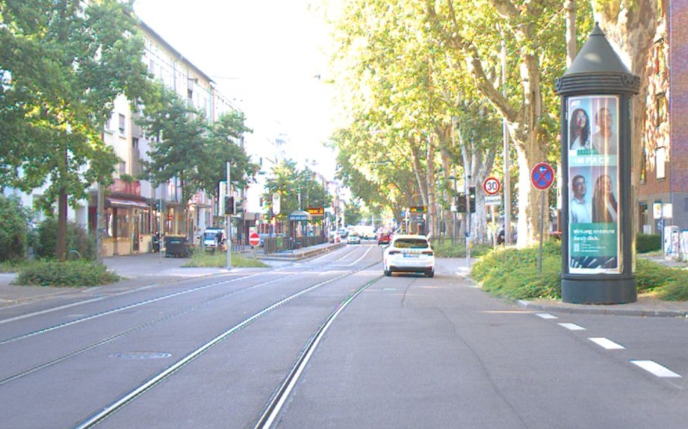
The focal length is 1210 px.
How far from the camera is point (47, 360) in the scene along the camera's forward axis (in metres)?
15.0

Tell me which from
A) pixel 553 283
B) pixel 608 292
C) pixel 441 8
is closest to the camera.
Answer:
pixel 608 292

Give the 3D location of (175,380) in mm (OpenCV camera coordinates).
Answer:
(-1750, 1657, 12818)

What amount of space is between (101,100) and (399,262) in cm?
1125

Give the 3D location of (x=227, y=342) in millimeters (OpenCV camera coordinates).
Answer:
(-1606, 1704, 16921)

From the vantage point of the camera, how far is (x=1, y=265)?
49370 mm

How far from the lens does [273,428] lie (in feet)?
31.3

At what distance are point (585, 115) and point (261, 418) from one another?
597 inches

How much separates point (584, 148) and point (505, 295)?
18.3 feet

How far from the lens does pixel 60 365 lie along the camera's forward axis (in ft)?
48.0

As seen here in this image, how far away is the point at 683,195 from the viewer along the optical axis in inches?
2690

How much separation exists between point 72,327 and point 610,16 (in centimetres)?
1352

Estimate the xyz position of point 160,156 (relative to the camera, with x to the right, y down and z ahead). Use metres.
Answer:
(-11.25, -3.43, 75.83)

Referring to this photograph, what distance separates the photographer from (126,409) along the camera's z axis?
10.6m

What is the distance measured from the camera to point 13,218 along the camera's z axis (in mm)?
51322

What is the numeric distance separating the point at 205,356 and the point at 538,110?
28.6 metres

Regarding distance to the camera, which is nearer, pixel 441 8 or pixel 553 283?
pixel 553 283

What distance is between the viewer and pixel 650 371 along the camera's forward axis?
12.6 meters

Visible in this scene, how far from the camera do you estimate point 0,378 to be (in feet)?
43.7

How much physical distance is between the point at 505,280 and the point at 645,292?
6.23 metres

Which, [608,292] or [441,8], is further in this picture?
[441,8]

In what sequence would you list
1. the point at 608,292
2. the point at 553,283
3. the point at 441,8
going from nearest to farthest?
the point at 608,292 < the point at 553,283 < the point at 441,8
